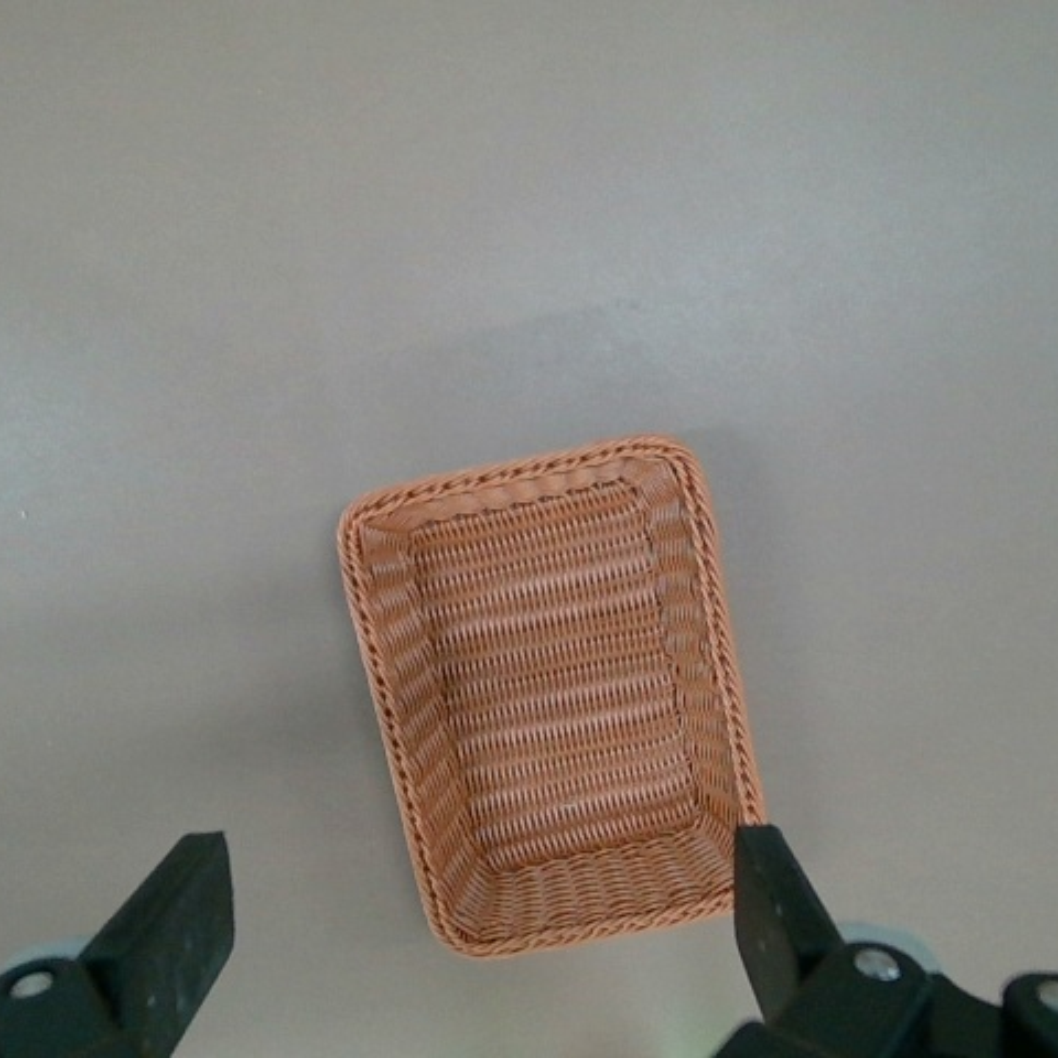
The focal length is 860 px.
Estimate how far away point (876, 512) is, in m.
0.610
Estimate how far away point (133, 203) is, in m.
0.590
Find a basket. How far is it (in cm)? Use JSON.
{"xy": [538, 607], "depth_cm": 62.3}
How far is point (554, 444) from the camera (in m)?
0.608
